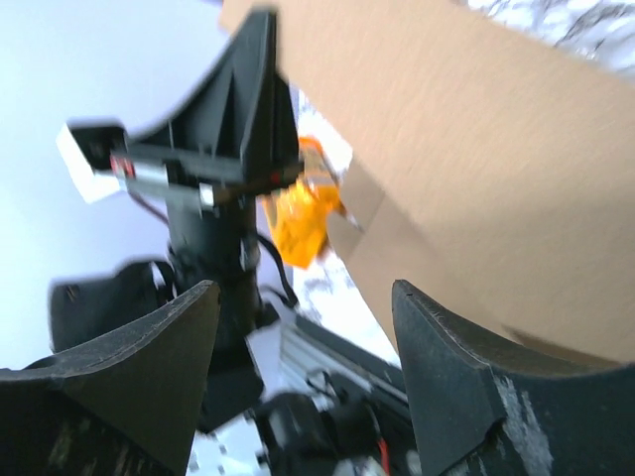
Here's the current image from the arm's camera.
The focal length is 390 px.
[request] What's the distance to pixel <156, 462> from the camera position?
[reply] 8.9 cm
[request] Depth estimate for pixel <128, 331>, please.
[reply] 9.7 cm
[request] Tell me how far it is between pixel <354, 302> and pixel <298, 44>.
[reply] 38.4 cm
